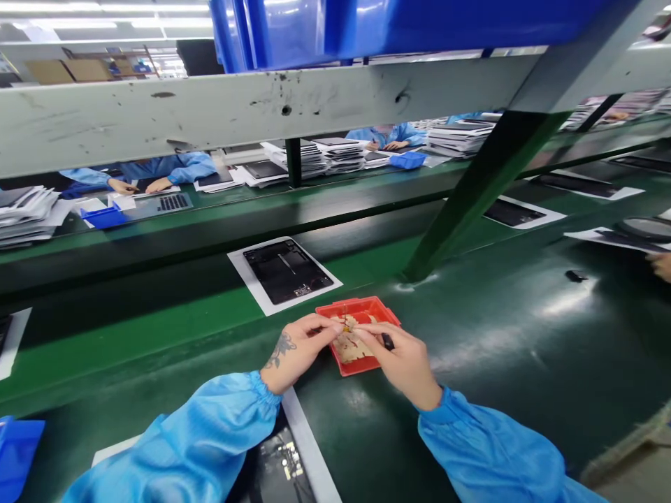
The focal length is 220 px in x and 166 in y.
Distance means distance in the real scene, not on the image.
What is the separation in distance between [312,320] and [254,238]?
46.6 cm

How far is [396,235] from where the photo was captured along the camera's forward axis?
760 millimetres

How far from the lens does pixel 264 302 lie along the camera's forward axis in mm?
481

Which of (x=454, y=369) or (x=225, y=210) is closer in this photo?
(x=454, y=369)

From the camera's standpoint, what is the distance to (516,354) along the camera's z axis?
45.4 centimetres

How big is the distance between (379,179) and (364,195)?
0.423 feet

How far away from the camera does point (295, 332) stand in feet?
0.95

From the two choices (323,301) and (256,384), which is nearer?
(256,384)

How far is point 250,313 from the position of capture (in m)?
0.45

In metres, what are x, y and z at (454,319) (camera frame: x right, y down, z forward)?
(0.234, 0.182, 0.504)

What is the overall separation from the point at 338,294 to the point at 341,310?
0.190 ft

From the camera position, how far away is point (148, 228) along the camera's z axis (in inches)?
28.17

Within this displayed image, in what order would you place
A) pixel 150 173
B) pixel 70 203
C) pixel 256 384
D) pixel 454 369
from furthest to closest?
pixel 150 173 → pixel 70 203 → pixel 454 369 → pixel 256 384

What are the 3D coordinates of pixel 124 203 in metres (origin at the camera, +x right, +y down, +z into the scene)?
(-0.911, -0.277, 0.804)

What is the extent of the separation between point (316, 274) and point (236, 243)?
29.8 centimetres

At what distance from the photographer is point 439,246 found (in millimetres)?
433

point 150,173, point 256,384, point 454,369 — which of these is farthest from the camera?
point 150,173

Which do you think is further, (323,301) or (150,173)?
(150,173)

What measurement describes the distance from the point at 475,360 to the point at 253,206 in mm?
919

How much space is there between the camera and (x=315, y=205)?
3.480ft

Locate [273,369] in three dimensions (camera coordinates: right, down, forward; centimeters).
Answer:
(-7.6, 19.0, 26.1)

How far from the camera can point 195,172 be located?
3.145 feet

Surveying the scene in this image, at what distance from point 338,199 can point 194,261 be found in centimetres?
76.5
